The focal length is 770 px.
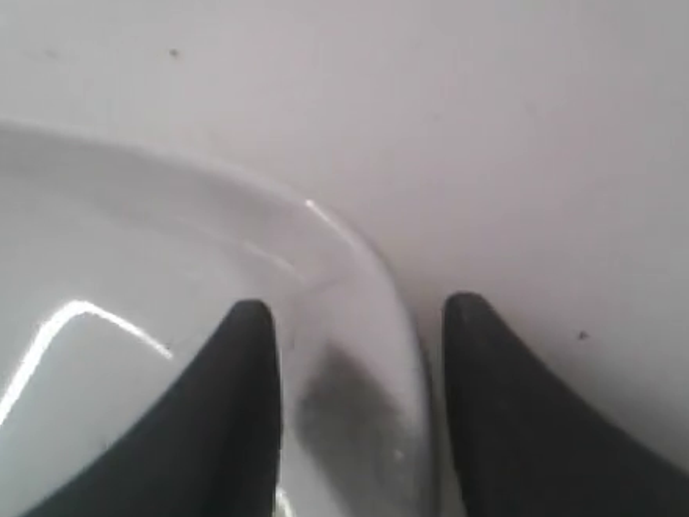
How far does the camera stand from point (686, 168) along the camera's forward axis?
0.135 meters

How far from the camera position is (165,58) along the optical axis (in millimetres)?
166

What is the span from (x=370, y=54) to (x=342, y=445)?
0.076m

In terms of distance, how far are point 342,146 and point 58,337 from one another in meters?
0.071

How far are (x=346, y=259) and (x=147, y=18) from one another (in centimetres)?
7.3

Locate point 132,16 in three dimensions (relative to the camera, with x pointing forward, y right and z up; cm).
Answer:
(17.0, -4.8, 5.4)

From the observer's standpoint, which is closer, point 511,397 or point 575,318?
point 511,397

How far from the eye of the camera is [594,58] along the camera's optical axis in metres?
0.143

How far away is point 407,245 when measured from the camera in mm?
147

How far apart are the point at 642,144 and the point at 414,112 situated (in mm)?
42

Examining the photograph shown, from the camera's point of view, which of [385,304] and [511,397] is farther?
[385,304]

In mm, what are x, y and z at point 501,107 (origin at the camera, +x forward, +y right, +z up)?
(145, 30, 29)

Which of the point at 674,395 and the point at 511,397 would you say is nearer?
the point at 511,397

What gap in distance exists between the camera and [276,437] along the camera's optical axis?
0.128m

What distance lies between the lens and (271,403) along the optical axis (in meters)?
0.127

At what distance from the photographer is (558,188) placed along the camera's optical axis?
13.8cm

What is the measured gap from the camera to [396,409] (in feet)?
0.469
